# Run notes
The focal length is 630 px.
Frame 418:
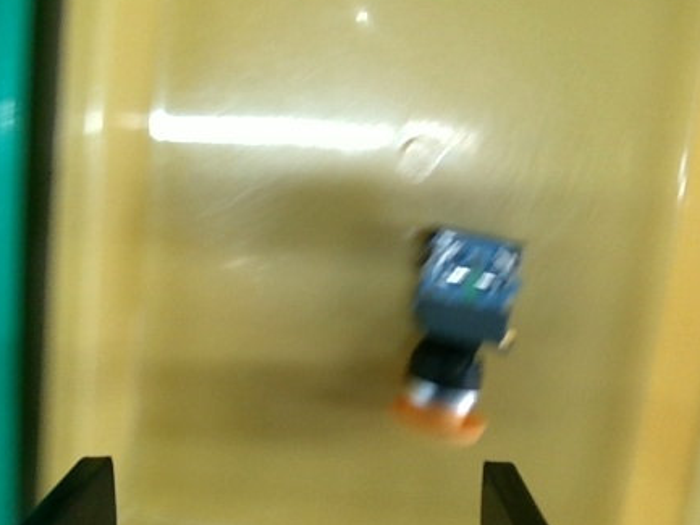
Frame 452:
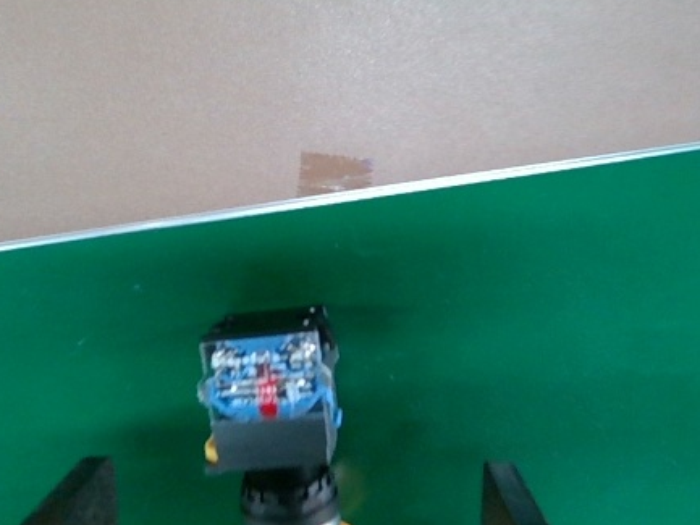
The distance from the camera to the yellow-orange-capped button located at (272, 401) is sixteen centimetres.
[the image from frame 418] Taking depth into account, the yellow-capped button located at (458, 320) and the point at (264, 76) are twelve centimetres apart.
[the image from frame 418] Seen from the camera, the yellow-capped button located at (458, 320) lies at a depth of twenty-four centimetres.
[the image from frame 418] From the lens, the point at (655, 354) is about twenty-seven centimetres away.
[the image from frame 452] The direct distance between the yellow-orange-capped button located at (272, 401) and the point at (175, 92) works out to fifteen centimetres.
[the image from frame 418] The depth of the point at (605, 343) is twenty-seven centimetres.
